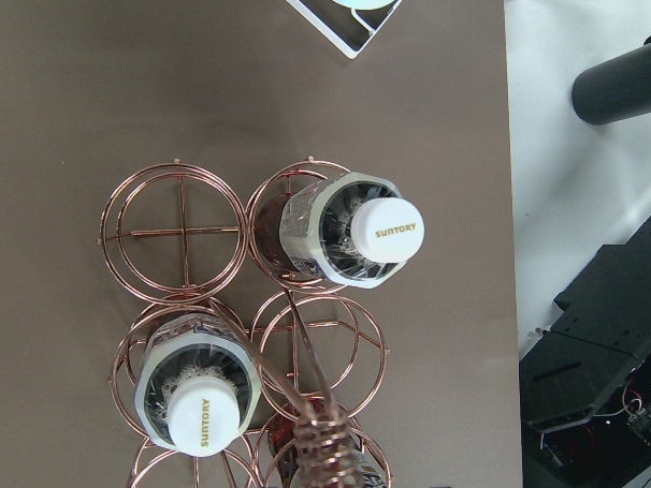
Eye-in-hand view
Q: What is the depth value of point x=152, y=470? No need to be exact.
A: 0.41 m.
Q: Point x=429, y=424 — depth? No need to be exact.
A: 0.47 m.
Q: distance from camera to point x=487, y=255? No need to be exact.
A: 0.48 m.
Q: Can you tell how far point x=223, y=157 is from the camera? No need to be exact.
A: 0.42 m.
Q: how far apart point x=160, y=239 and point x=223, y=157
No need to be exact.
A: 0.09 m.
Q: Camera-to-point x=271, y=30 range? No need to be exact.
A: 0.42 m.
